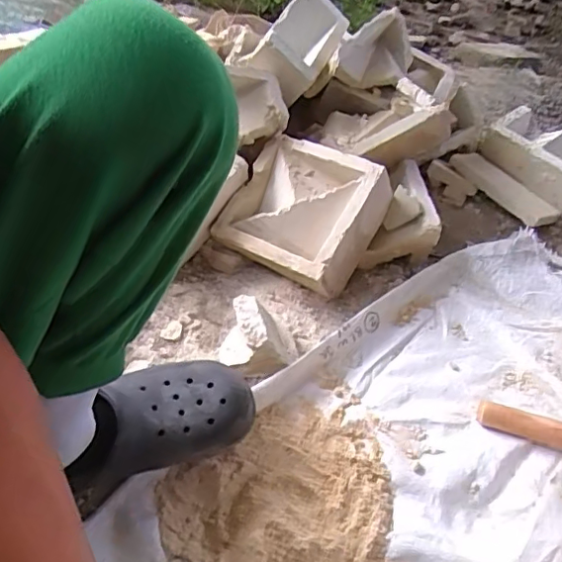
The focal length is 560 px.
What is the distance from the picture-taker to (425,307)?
82.5cm

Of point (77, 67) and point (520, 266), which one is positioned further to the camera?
point (520, 266)

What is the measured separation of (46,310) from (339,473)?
0.425m

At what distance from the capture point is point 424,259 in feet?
2.954

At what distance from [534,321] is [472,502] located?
0.309 m

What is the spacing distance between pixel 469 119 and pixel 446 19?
3.874 feet

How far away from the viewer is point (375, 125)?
0.909 meters

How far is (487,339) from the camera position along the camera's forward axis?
0.799 metres

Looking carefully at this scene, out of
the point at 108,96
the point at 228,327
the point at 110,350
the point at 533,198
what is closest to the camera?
the point at 108,96

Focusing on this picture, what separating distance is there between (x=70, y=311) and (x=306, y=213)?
1.621 ft

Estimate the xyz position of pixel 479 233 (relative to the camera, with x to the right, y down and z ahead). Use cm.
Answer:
(35.1, -8.5, 98.5)

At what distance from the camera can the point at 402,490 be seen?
0.641m

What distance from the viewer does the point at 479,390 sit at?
75.1 centimetres

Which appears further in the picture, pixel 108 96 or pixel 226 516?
pixel 226 516

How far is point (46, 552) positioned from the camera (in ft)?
0.982

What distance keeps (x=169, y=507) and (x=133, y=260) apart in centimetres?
37.2

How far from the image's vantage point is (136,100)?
285mm

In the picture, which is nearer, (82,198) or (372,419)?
(82,198)

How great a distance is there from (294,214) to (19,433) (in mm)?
576

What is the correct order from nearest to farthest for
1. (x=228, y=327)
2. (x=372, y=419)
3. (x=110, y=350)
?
(x=110, y=350)
(x=372, y=419)
(x=228, y=327)

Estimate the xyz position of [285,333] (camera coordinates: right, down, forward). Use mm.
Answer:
(6, 70, 743)

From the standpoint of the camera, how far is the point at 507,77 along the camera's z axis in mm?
1362

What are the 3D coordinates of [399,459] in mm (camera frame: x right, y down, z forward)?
(140, 211, 661)
